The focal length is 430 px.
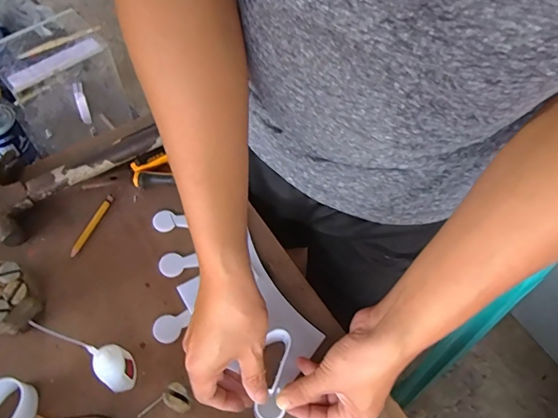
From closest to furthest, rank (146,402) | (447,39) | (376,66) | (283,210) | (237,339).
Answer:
(447,39) < (376,66) < (237,339) < (146,402) < (283,210)

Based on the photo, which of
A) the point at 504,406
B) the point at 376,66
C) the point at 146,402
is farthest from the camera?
the point at 504,406

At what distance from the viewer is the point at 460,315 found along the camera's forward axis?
13.55 inches

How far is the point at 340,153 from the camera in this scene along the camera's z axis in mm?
405

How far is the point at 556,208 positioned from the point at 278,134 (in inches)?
10.50

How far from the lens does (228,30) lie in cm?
35.4

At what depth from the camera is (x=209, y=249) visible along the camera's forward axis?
349mm

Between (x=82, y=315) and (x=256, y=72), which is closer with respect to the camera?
(x=256, y=72)

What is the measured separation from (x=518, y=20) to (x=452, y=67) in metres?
0.038

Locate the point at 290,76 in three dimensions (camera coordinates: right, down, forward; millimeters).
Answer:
(8, -102, 353)

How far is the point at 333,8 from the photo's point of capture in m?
0.269

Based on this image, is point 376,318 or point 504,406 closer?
point 376,318

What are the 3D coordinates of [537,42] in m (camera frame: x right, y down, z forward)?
(0.126, -0.080, 0.229)

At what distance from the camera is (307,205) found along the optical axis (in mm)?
514

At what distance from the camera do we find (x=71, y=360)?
0.455 meters

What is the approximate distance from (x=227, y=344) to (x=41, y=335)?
25.2 cm

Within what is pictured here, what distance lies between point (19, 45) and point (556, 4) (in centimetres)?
71.6

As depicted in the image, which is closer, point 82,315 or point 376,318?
point 376,318

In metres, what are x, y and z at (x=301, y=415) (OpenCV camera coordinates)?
(0.023, 0.213, 0.428)

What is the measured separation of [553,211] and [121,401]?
1.400ft

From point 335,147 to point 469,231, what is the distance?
132mm

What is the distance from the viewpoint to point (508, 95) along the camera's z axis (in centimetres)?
26.6

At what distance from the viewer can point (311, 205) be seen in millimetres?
509
